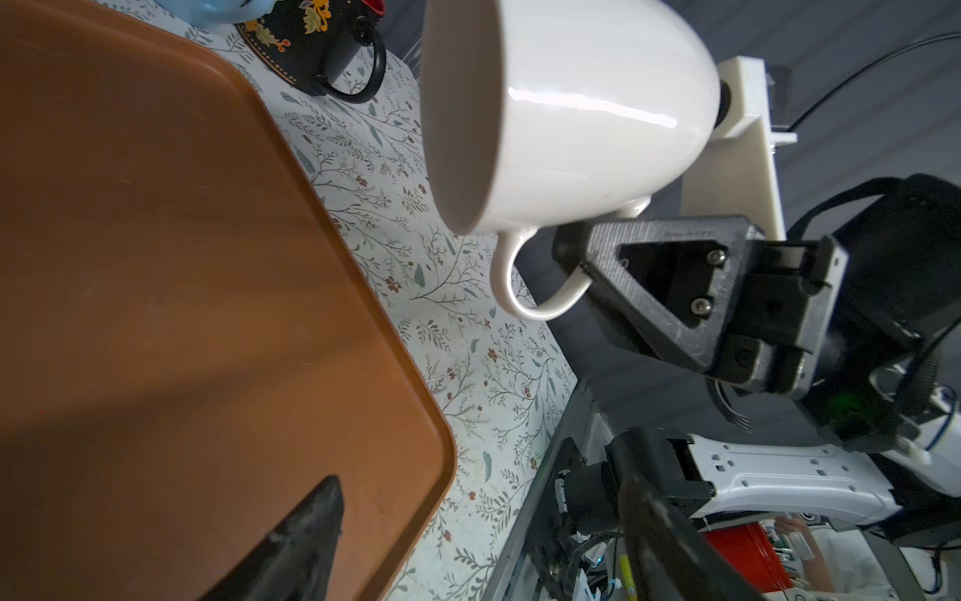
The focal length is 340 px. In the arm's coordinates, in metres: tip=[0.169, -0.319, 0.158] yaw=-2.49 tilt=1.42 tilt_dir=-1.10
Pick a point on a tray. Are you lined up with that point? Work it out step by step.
Tray: at (208, 372)
Going straight down, the gripper lands at: (241, 591)
Gap right in the image ≈ -0.060 m
Gap up in the image ≈ 0.077 m
Image right, in the arm's axes = (cos(yaw), sin(yaw)) = (cos(-2.49), sin(-2.49)) = (-0.795, -0.606)
Image up, in the arm's axes = (-sin(yaw), cos(yaw)) = (0.606, -0.795)
Move = gap right × image right + gap up × image up = -0.060 × (-0.795, -0.606) + 0.077 × (0.606, -0.795) = (0.094, -0.025) m
Target = tip + move = (0.169, -0.319) + (0.094, -0.025) = (0.263, -0.344) m
Length of the move = √(0.094² + (-0.025)²) = 0.097 m
Lined up (within 0.02 m)? 0.097 ≥ 0.02, so no
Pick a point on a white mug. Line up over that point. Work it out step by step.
White mug: at (572, 92)
Going straight down, the gripper lands at: (241, 591)
Gap right in the image ≈ -0.044 m, after correcting for the viewing angle (in raw pixels, the point is right of the landing spot)
Gap up in the image ≈ 0.065 m
Image right, in the arm's axes = (cos(yaw), sin(yaw)) = (cos(-2.49), sin(-2.49)) = (-0.795, -0.606)
Image up, in the arm's axes = (-sin(yaw), cos(yaw)) = (0.606, -0.795)
Move = gap right × image right + gap up × image up = -0.044 × (-0.795, -0.606) + 0.065 × (0.606, -0.795) = (0.074, -0.025) m
Target = tip + move = (0.169, -0.319) + (0.074, -0.025) = (0.243, -0.344) m
Length of the move = √(0.074² + (-0.025)²) = 0.078 m
Already lined up (within 0.02 m)? 0.078 ≥ 0.02, so no
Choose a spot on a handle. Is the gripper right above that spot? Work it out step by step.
Handle: at (365, 32)
Going straight down, the gripper lands at: (241, 591)
Gap right in the image ≈ -0.129 m, after correcting for the viewing angle (in raw pixels, the point is right of the landing spot)
Gap up in the image ≈ 0.375 m
Image right, in the arm's axes = (cos(yaw), sin(yaw)) = (cos(-2.49), sin(-2.49)) = (-0.795, -0.606)
Image up, in the arm's axes = (-sin(yaw), cos(yaw)) = (0.606, -0.795)
Move = gap right × image right + gap up × image up = -0.129 × (-0.795, -0.606) + 0.375 × (0.606, -0.795) = (0.330, -0.220) m
Target = tip + move = (0.169, -0.319) + (0.330, -0.220) = (0.499, -0.539) m
Length of the move = √(0.330² + (-0.220)²) = 0.397 m
Lined up (within 0.02 m)? 0.397 ≥ 0.02, so no
